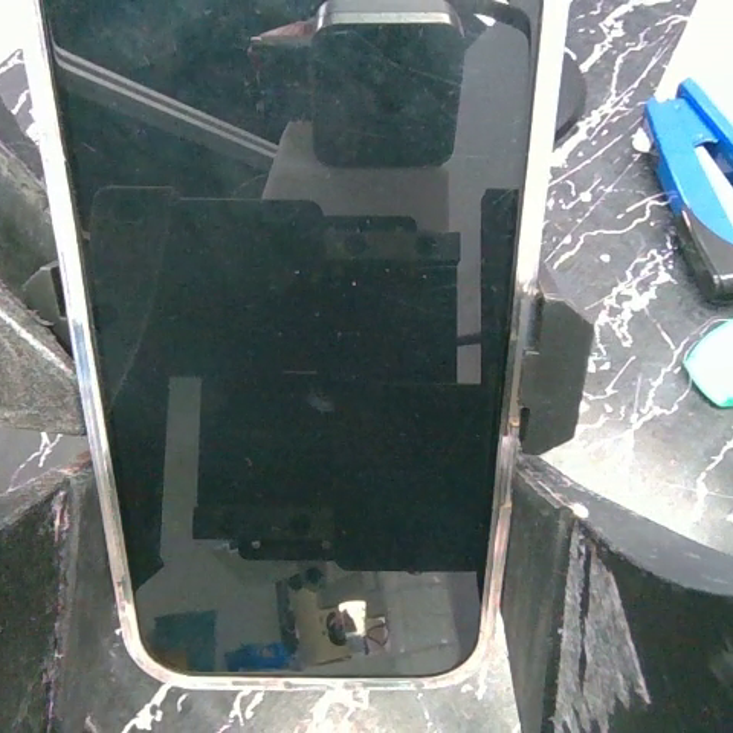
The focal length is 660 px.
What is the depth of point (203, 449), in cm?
11.5
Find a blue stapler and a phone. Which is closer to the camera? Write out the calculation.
Blue stapler: at (689, 125), depth ≈ 41.8 cm
Phone: at (298, 168), depth ≈ 9.9 cm
Depths: 9.9 < 41.8
Closer: phone
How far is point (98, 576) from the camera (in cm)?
11.8
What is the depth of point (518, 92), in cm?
9.5
